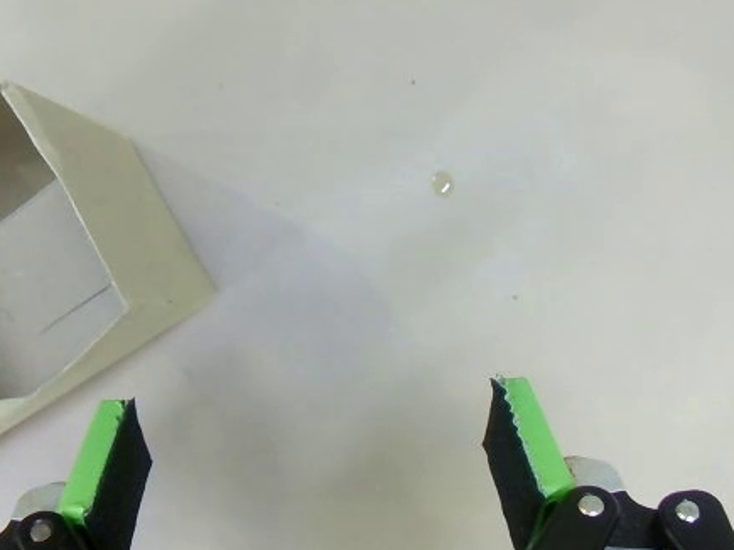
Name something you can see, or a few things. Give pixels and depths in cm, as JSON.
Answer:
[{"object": "brown cardboard carrier", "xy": [130, 210], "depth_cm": 19.6}]

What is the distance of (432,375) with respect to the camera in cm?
23.7

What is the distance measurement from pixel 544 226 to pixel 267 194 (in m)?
0.111

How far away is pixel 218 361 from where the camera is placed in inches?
9.44

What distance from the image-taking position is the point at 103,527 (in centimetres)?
10.5

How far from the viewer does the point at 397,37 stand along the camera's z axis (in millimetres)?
240

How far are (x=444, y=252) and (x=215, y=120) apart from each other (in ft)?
0.354

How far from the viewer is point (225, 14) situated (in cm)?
24.3

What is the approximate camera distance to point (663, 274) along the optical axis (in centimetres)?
23.4

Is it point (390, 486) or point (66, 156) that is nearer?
point (66, 156)

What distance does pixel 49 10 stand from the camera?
246 millimetres

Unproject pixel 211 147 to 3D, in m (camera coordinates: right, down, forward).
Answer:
(-0.063, -0.052, 0.242)

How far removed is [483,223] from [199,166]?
0.117m

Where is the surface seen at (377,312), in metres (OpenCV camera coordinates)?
(0.004, 0.015, 0.238)

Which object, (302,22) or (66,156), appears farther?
(302,22)

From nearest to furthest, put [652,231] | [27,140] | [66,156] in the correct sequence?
[66,156], [27,140], [652,231]

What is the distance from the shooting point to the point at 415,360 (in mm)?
237

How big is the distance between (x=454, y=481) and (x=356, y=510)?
0.134 ft
